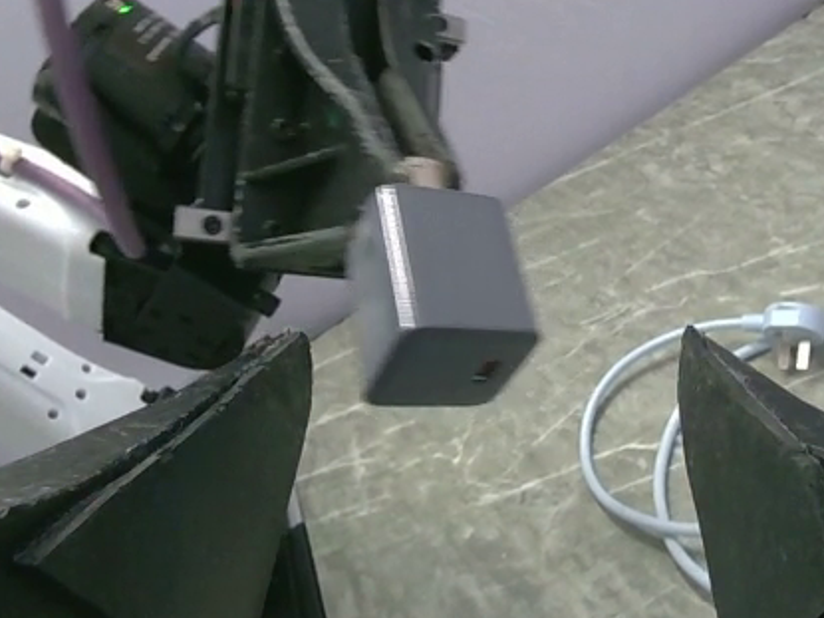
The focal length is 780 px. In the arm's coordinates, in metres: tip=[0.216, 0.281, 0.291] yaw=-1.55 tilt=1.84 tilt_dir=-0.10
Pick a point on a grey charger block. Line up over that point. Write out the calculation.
Grey charger block: at (447, 324)
Spot straight below the gripper: (489, 353)
Gap right in the picture ~ 0.000 m
Gap up in the picture ~ -0.009 m (measured in the arm's xy plane; from this camera angle, the point appears above the landing spot)
Picture right, in the arm's axes = (cos(yaw), sin(yaw)) = (cos(-1.55), sin(-1.55)) = (0.021, -1.000)
Picture up, in the arm's axes = (-sin(yaw), cos(yaw)) = (1.000, 0.021)
Move = gap right * picture right + gap up * picture up = 0.000 * (0.021, -1.000) + (-0.009) * (1.000, 0.021) = (-0.009, 0.000) m
Target = tip + move = (0.216, 0.281) + (-0.009, 0.000) = (0.207, 0.281) m
Distance to move = sqrt((-0.009)**2 + 0.000**2) = 0.009 m
Lined up before the move (within 0.02 m)? 0.009 < 0.02, so yes
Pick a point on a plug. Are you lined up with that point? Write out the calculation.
Plug: at (795, 328)
Spot straight below the gripper: (489, 353)
Gap right in the picture ~ 0.068 m
Gap up in the picture ~ 0.250 m
Picture right, in the arm's axes = (cos(yaw), sin(yaw)) = (cos(-1.55), sin(-1.55)) = (0.021, -1.000)
Picture up, in the arm's axes = (-sin(yaw), cos(yaw)) = (1.000, 0.021)
Move = gap right * picture right + gap up * picture up = 0.068 * (0.021, -1.000) + 0.250 * (1.000, 0.021) = (0.251, -0.063) m
Target = tip + move = (0.216, 0.281) + (0.251, -0.063) = (0.467, 0.218) m
Distance to move = sqrt(0.251**2 + (-0.063)**2) = 0.259 m
Lined up (within 0.02 m)? 0.259 >= 0.02, so no
